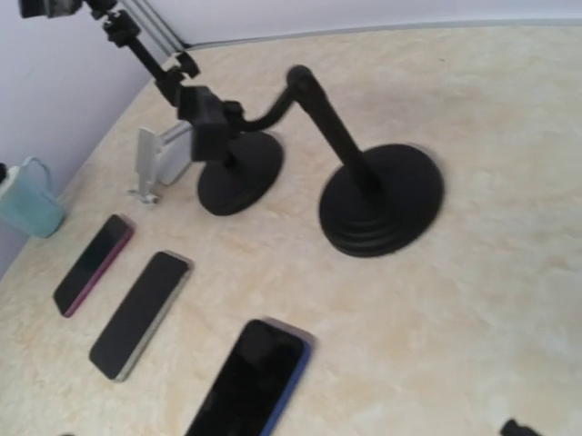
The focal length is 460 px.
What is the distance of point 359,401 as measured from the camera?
0.309 metres

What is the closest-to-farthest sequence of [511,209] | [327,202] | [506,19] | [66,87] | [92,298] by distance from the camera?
1. [511,209]
2. [327,202]
3. [506,19]
4. [92,298]
5. [66,87]

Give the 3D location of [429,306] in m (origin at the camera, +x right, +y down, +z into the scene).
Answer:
(0.103, 0.063, 0.322)

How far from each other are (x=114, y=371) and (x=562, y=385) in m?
0.396

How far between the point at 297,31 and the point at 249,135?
260 millimetres

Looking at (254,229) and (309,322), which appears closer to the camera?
(309,322)

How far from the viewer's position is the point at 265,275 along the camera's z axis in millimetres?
423

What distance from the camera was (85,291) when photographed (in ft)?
1.833

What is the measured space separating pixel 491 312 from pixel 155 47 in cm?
86.5

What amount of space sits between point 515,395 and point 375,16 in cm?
50.0

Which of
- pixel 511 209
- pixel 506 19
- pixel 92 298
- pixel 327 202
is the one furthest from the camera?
pixel 92 298

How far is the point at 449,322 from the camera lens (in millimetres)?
308

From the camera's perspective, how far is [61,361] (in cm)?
51.5

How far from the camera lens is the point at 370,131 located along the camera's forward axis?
0.460 metres

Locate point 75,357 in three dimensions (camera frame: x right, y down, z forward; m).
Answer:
(-0.249, 0.164, 0.505)

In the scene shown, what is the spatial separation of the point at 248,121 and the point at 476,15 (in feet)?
1.112

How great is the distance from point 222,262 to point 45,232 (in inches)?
16.21

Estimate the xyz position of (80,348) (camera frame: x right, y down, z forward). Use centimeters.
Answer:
(-24.2, 15.3, 50.8)

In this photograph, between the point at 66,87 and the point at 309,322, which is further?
the point at 66,87

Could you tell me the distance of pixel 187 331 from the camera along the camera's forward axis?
43.4 centimetres

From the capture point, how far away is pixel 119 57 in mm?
880

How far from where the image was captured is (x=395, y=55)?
511 mm

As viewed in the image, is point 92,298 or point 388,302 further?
point 92,298
